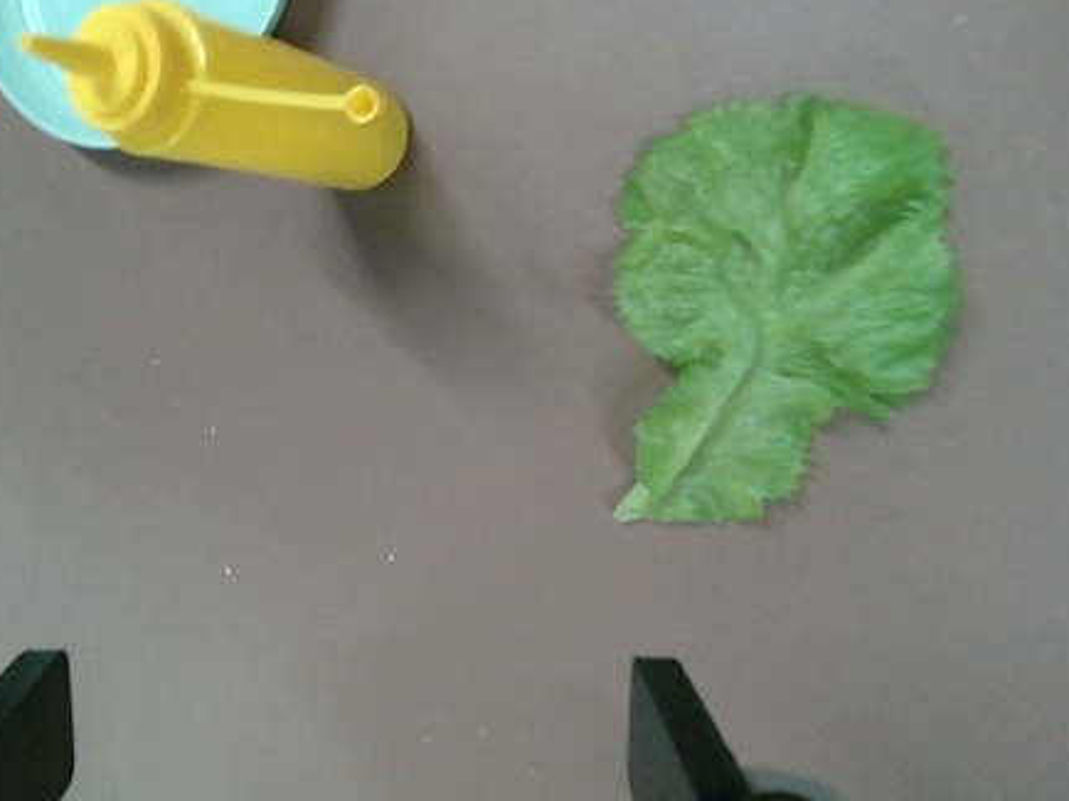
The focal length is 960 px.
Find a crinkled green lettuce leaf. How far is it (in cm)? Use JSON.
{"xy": [786, 277], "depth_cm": 32.9}
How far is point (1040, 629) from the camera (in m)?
0.313
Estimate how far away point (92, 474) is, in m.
0.490
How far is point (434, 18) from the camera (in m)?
0.394
